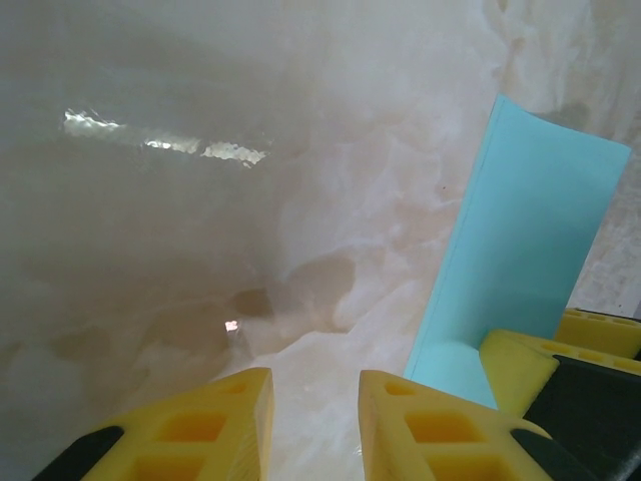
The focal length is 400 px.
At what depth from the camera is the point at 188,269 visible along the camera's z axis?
0.269ft

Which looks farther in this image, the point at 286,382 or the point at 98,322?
the point at 286,382

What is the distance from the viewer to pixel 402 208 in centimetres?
12.1

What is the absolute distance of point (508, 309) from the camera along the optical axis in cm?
19.1

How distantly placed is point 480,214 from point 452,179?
2.9 cm

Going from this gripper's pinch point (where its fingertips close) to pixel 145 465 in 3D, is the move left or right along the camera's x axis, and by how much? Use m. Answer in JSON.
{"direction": "left", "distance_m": 0.026}

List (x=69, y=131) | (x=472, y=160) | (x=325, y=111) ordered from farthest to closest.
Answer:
(x=472, y=160)
(x=325, y=111)
(x=69, y=131)

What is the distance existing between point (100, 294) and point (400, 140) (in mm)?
83

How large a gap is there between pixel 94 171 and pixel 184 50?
2.6 centimetres

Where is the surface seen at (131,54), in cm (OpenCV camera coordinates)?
(-2.9, -3.0, 6.3)

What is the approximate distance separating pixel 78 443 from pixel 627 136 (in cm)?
31.0

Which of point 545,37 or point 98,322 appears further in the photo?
point 545,37

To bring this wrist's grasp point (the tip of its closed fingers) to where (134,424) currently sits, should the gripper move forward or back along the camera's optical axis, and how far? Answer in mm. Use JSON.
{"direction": "back", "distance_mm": 28}

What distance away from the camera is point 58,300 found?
6.8 centimetres

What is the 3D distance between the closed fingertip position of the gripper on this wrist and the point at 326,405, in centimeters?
4.2

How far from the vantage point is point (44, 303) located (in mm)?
67

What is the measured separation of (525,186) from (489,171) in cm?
3.4

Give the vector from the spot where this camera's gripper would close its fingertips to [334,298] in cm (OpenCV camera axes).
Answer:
(0.5, -1.9, 2.1)

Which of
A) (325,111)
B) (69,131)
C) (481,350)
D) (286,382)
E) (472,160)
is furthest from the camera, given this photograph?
(481,350)

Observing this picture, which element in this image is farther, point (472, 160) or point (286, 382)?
point (472, 160)

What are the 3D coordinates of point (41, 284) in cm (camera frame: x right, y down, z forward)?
(-4.6, 0.7, 6.6)

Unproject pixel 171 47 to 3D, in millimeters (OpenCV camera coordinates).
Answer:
(-24, -33, 66)

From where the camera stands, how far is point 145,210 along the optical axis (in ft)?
0.237

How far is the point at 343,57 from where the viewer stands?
3.48 inches

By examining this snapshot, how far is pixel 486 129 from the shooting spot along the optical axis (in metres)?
0.136

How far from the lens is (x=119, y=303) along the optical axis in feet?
0.247

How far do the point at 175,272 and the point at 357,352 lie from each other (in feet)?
0.240
